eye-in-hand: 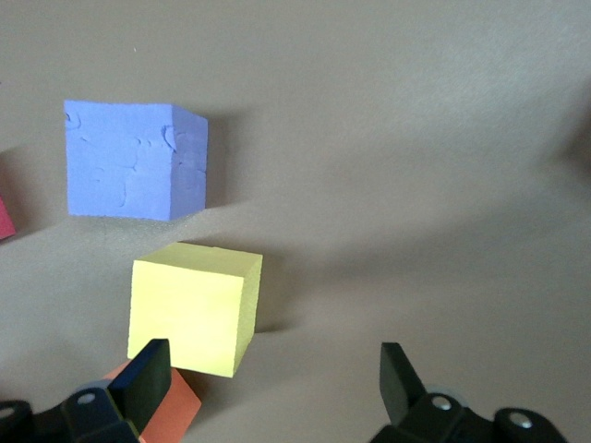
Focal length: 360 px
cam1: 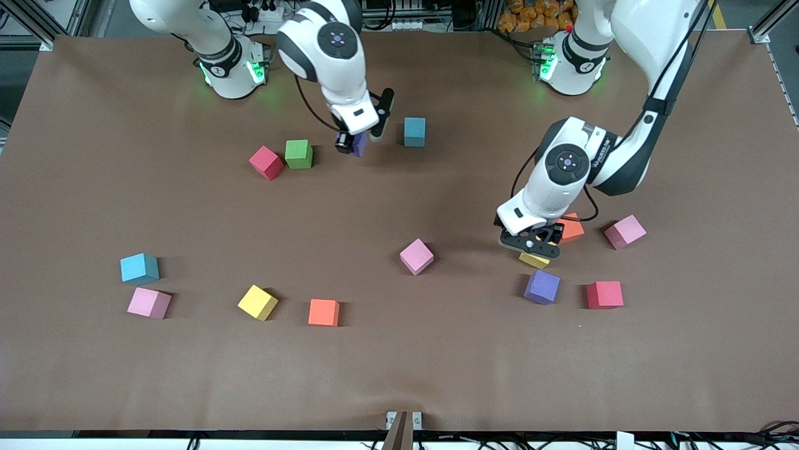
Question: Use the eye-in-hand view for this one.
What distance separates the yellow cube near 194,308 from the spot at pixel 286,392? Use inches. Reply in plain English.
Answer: Roughly 4.5 inches.

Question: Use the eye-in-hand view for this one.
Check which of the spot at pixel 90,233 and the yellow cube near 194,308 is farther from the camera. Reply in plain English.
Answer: The spot at pixel 90,233 is further away.

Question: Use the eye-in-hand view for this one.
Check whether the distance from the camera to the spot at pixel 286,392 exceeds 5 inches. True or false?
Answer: True

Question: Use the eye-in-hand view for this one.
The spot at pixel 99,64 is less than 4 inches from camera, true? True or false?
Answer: False

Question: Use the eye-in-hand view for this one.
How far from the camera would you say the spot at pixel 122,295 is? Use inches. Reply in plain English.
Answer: I'd say 10.5 inches.

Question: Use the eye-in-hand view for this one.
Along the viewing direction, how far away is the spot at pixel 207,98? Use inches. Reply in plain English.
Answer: 9.5 inches.

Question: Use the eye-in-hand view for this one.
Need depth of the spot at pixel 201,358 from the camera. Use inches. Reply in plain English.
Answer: Estimated at 8.0 inches.

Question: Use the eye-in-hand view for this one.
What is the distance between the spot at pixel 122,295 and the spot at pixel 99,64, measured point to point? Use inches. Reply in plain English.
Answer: Roughly 6.5 inches in a straight line.

